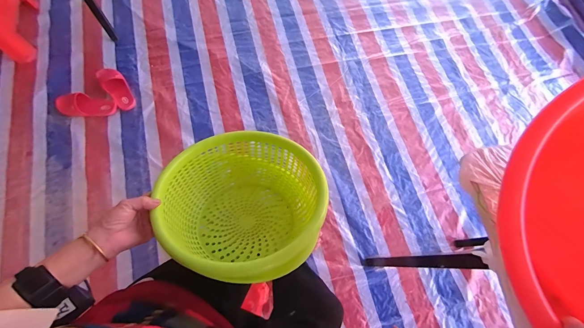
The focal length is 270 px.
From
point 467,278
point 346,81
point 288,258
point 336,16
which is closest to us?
point 288,258

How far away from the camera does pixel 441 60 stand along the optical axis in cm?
141.2

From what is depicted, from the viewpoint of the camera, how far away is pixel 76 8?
3.861 ft

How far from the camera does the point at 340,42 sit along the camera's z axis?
1.390m

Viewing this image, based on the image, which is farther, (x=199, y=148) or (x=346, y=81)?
(x=346, y=81)

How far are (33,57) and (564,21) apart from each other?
2.551 meters

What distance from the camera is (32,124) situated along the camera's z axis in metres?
1.033

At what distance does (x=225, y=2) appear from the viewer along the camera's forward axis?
1382 millimetres

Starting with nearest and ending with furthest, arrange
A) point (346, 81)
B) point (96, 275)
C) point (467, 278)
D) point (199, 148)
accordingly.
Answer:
point (199, 148) < point (96, 275) < point (467, 278) < point (346, 81)

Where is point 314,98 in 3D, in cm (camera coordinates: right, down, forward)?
(10.1, -30.0, 125.7)

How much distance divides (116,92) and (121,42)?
0.281m

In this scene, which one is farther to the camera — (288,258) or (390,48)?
(390,48)

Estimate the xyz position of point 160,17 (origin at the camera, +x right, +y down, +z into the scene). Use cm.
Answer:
(-61.5, -68.4, 128.3)

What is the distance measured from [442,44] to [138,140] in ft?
5.035

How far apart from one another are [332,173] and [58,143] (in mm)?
1064

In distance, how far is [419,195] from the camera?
115.0 centimetres

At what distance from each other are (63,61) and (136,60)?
26.2cm

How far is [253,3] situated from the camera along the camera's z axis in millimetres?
1427

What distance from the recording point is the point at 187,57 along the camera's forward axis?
123.3cm

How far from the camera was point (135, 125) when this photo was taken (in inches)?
43.96

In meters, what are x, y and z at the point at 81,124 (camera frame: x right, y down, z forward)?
(-0.819, -0.152, 1.070)

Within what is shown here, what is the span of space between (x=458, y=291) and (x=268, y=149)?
0.929 m

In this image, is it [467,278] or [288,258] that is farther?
[467,278]
